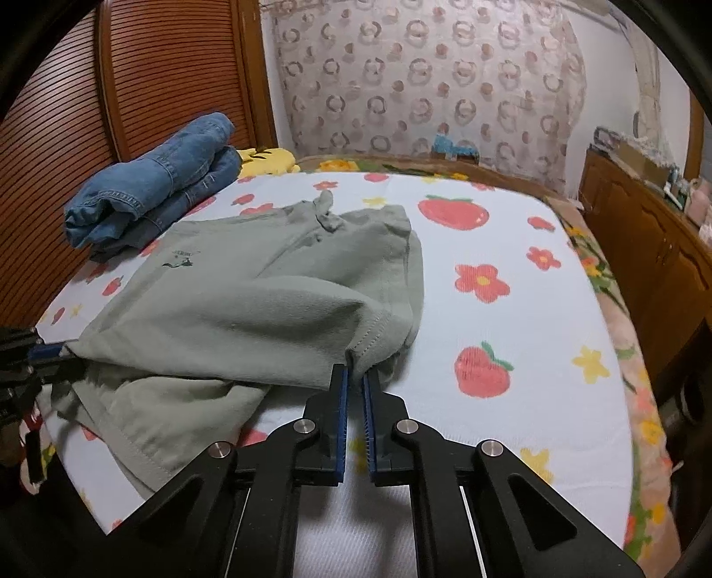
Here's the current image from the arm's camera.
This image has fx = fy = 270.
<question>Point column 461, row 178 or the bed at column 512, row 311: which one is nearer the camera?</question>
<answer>The bed at column 512, row 311 is closest.</answer>
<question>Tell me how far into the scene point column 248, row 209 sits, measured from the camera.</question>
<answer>The camera is 32.2 cm from point column 248, row 209.</answer>
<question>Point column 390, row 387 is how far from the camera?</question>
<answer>Looks like 14.5 cm.</answer>
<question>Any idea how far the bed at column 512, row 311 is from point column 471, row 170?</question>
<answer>About 124.0 cm, straight-line.</answer>
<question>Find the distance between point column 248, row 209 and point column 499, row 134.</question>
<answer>Straight line: 184.3 cm.</answer>
